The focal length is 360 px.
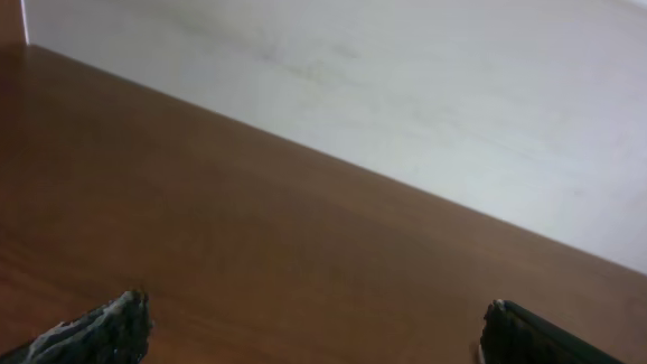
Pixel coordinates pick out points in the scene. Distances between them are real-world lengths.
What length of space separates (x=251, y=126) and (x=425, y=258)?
360 mm

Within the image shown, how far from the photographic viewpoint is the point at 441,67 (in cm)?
54.7

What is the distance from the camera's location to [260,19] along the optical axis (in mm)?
550

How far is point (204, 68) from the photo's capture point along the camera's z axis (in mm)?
595

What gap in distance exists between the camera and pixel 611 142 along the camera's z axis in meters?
0.561

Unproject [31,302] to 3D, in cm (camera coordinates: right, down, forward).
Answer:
(-20.7, 8.6, 25.4)

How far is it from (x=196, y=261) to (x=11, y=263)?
0.444ft

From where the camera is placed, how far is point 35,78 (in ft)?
1.706

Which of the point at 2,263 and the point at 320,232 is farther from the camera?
the point at 320,232

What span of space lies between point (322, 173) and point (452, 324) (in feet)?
0.948

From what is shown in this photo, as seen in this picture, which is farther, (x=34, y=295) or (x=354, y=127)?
(x=354, y=127)

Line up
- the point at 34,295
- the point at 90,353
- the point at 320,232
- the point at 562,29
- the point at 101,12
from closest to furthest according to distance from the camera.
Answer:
the point at 90,353 < the point at 34,295 < the point at 320,232 < the point at 562,29 < the point at 101,12

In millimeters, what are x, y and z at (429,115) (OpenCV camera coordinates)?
(168, -105, 580)

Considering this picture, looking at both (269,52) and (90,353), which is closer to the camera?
(90,353)

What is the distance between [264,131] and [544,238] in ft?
1.739

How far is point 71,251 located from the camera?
0.984 ft

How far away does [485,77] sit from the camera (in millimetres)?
544

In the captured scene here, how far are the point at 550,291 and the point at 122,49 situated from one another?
0.751 meters

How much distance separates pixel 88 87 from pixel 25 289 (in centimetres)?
39.3

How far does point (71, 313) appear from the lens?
0.841 ft

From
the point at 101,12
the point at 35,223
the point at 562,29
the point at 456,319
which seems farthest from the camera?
the point at 101,12

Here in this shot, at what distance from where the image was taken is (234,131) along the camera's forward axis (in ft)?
1.939

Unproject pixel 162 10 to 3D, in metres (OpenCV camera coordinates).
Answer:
(-0.248, -0.265, 0.563)
